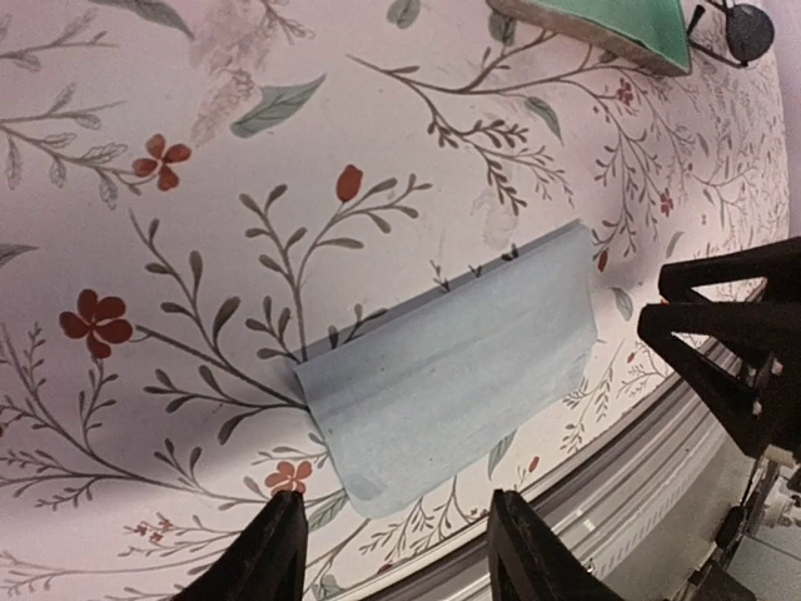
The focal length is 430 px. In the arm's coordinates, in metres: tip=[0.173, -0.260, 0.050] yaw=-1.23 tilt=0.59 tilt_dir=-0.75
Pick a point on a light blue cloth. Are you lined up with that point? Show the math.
Light blue cloth: at (416, 400)
Spot straight below the gripper: (326, 432)
Gap right in the picture ≈ 0.033 m
Gap up in the picture ≈ 0.004 m
Picture right, in the arm's axes = (cos(yaw), sin(yaw)) = (cos(-1.23), sin(-1.23)) = (0.334, -0.942)
Picture up, in the arm's axes = (-sin(yaw), cos(yaw)) = (0.942, 0.334)
Move = gap right × picture right + gap up × picture up = 0.033 × (0.334, -0.942) + 0.004 × (0.942, 0.334) = (0.015, -0.030) m
New position = tip + move = (0.173, -0.260) + (0.015, -0.030) = (0.188, -0.290) m
Distance to move = √(0.015² + (-0.030)²) = 0.034 m
Lined up (within 0.02 m)? 0.034 ≥ 0.02, so no
